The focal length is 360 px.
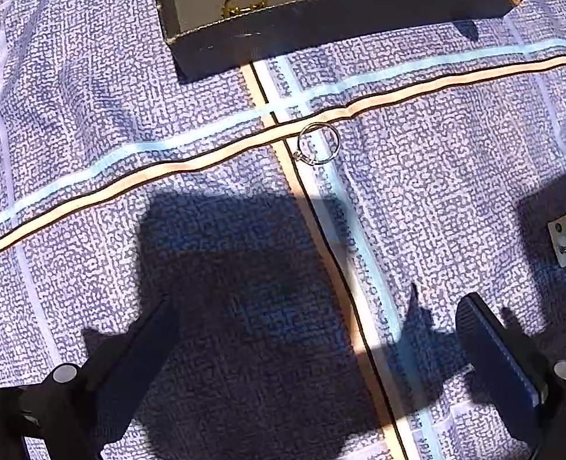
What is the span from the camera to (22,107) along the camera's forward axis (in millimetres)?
149

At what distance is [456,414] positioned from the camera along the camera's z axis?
0.476 feet

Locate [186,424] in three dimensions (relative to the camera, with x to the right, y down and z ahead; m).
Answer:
(-0.047, 0.093, 0.148)

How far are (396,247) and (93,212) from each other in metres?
0.141

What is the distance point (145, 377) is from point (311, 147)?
0.383 feet

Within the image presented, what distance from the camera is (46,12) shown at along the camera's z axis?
147 millimetres

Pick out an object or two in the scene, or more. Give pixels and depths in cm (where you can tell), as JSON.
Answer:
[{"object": "black jewelry tray", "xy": [318, 24], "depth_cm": 13.9}, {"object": "silver ring", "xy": [318, 144]}, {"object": "gold ring", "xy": [243, 2]}]

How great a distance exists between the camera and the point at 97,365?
79 mm

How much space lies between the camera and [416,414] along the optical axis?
14.6 centimetres

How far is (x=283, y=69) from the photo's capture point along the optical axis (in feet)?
0.530

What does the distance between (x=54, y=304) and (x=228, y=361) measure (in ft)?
0.299

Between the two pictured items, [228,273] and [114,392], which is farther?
[228,273]

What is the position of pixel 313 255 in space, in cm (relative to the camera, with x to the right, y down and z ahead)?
(1.3, 1.1, 15.4)

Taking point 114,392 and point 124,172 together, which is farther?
point 124,172

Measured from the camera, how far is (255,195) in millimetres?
156

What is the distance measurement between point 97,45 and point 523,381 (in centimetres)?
22.7

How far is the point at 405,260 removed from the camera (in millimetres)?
155
